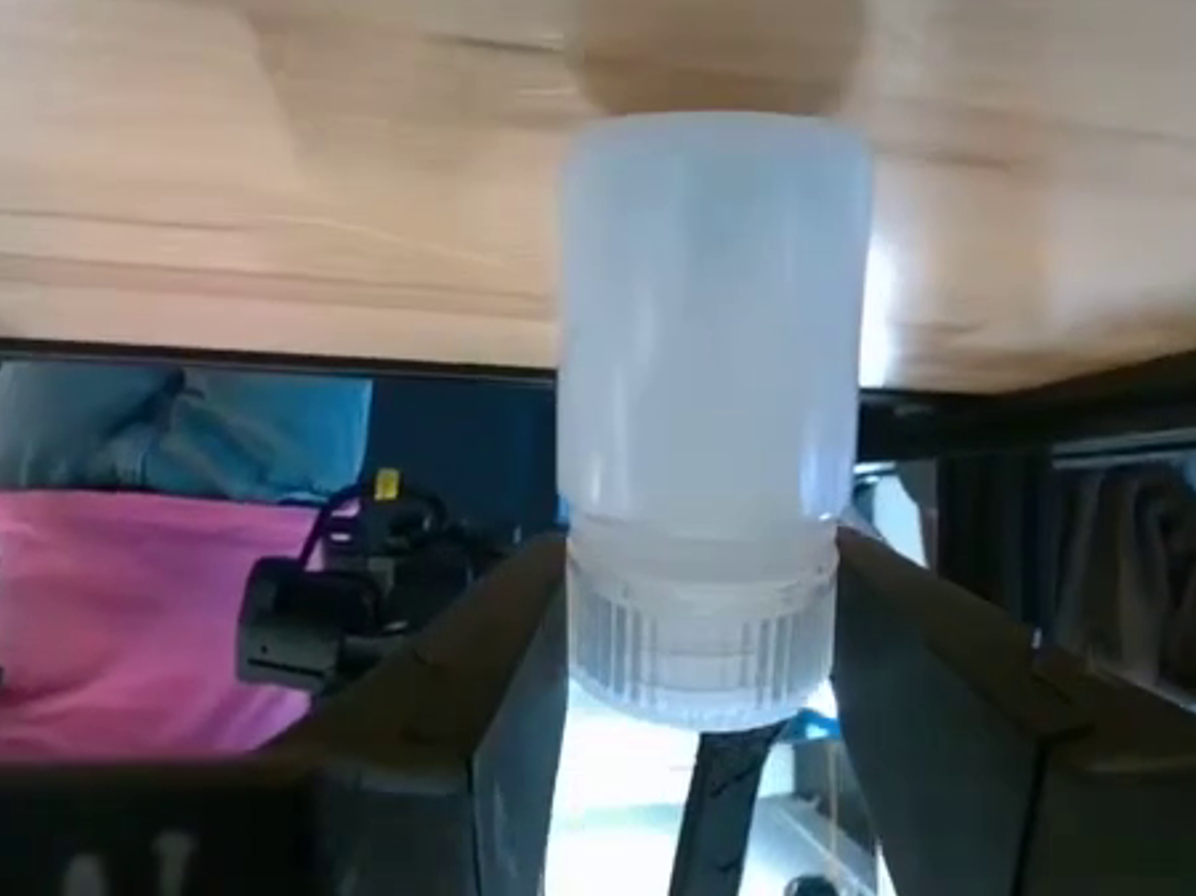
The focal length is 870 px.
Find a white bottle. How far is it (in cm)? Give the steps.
Location: (713, 198)
Edge pixels: (708, 729), (717, 113)
Size in the image = √((717 - 708)² + (729 - 113)²) = 616 px
Actual size ≈ 6.5 cm
Distance = focal length · actual size / size in the image = 870 · 6.5 / 616 = 9.2 cm
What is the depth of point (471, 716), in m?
0.06
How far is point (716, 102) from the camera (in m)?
0.10
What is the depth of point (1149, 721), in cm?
6.1
